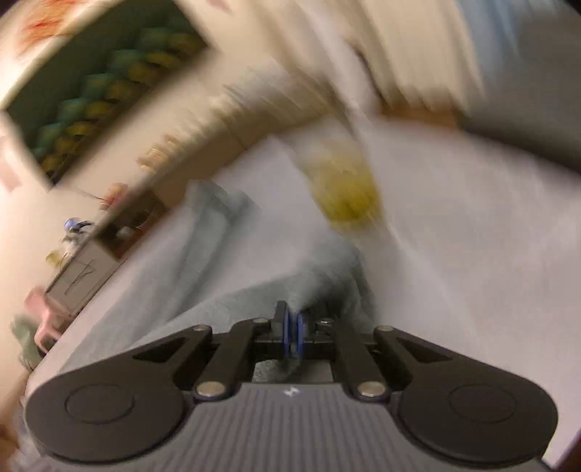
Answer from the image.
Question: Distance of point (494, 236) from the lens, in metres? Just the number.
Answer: 0.18

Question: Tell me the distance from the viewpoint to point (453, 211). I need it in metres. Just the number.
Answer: 0.22

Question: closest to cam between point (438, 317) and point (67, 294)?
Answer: point (438, 317)

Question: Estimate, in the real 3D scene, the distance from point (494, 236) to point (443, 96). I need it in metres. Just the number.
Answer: 1.80

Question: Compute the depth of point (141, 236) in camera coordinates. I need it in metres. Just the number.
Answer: 1.67

